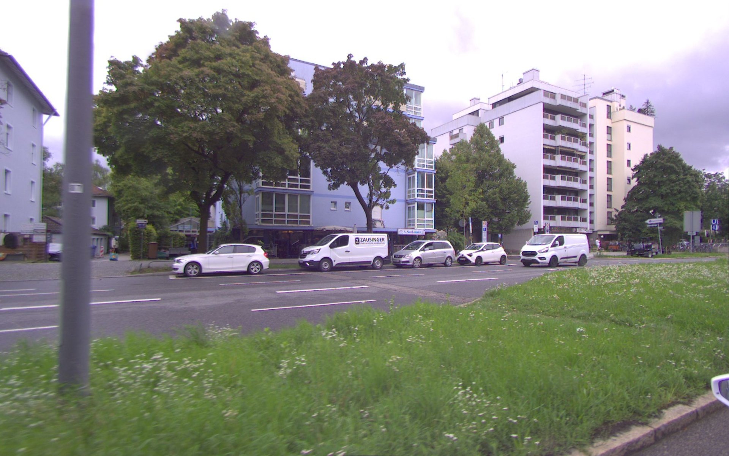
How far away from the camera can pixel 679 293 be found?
25.6 ft

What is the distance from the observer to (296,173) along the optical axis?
29586mm

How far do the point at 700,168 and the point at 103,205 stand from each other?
104 m

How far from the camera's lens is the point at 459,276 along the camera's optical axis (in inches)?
563

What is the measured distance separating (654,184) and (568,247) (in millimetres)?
51891

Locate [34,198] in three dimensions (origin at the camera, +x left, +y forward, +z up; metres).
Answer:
(26.42, 29.71, 2.45)

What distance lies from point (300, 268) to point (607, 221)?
211 ft

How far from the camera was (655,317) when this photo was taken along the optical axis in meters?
6.08

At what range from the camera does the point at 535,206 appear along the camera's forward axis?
174 ft

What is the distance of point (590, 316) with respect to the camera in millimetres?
6471

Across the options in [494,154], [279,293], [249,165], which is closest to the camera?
[279,293]

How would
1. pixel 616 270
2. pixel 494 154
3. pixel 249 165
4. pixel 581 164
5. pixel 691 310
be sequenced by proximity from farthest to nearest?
1. pixel 581 164
2. pixel 494 154
3. pixel 249 165
4. pixel 616 270
5. pixel 691 310

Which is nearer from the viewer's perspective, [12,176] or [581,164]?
[12,176]

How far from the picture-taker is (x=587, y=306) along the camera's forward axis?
690cm

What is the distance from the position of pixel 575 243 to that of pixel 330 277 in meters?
17.0

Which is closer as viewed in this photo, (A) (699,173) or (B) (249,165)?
(B) (249,165)

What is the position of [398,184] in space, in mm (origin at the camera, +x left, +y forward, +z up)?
(-2993, 36095, 4258)

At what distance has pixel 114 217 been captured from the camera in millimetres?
69371

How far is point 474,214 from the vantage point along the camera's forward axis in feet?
158

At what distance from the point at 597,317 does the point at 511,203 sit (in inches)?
1817

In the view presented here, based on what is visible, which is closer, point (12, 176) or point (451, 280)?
point (451, 280)

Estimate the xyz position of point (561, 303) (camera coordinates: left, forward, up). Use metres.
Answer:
(-3.73, 7.18, -1.34)

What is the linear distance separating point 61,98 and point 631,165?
2818 inches
